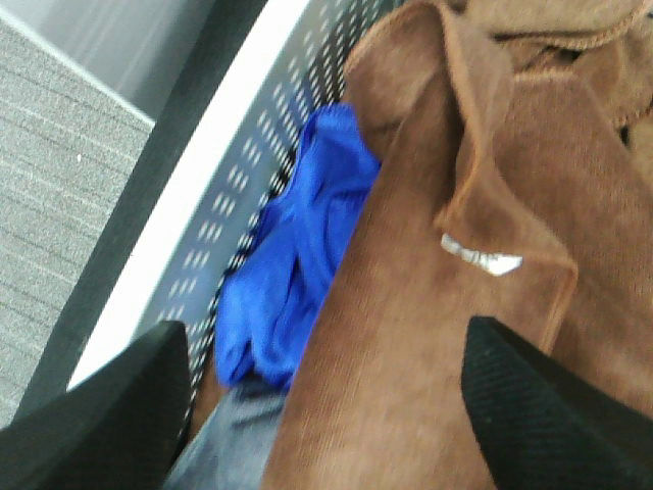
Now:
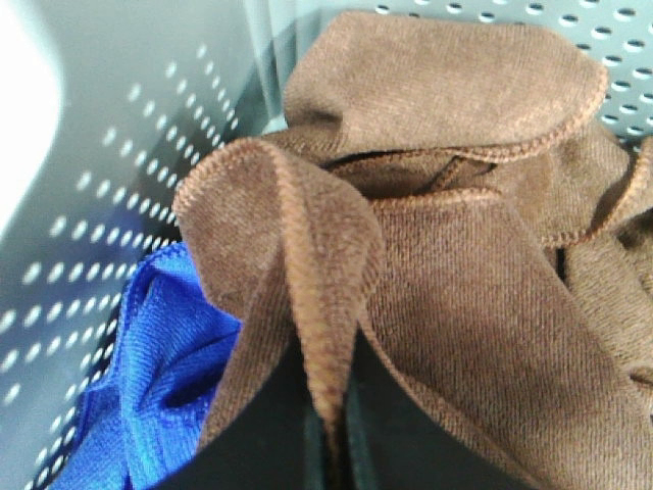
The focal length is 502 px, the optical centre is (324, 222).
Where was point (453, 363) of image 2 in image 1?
[534, 201]
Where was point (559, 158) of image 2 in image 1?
[627, 55]
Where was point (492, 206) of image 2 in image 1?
[572, 82]
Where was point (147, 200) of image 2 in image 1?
[327, 58]
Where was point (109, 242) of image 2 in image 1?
[309, 77]
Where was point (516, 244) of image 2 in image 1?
[589, 112]
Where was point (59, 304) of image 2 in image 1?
[284, 107]
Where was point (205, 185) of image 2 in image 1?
[372, 45]
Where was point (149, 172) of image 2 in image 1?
[335, 33]
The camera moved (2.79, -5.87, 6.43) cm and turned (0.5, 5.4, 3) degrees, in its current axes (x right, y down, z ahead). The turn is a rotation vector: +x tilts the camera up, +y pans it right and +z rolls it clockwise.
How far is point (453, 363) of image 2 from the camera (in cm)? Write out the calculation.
Same point in image 1: (534, 201)
Lens distortion: small
With the camera's turn undone = (534, 201) rotated by (-0.5, -5.4, -3) degrees = (479, 197)
Disparity in y = 197 - 363 = -166 px
Pixels from centre = 197 - 222 = -25 px
Depth = (focal length · move down - pixels from centre · move ahead) / disparity = (502 · (-5.87) - (-25) · 6.43) / (-166) = (-2946.74 - (-160.75)) / (-166) = -2785.99 / (-166) = 16.8 cm
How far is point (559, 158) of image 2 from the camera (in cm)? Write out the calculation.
Same point in image 1: (627, 55)
Lens distortion: small
With the camera's turn undone = (627, 55) rotated by (-0.5, -5.4, -3) degrees = (557, 54)
Disparity in y = 54 - 158 = -104 px
Pixels from centre = 54 - 222 = -168 px
Depth = (focal length · move down - pixels from centre · move ahead) / disparity = (502 · (-5.87) - (-168) · 6.43) / (-104) = (-2946.74 - (-1080.24)) / (-104) = -1866.5 / (-104) = 17.9 cm
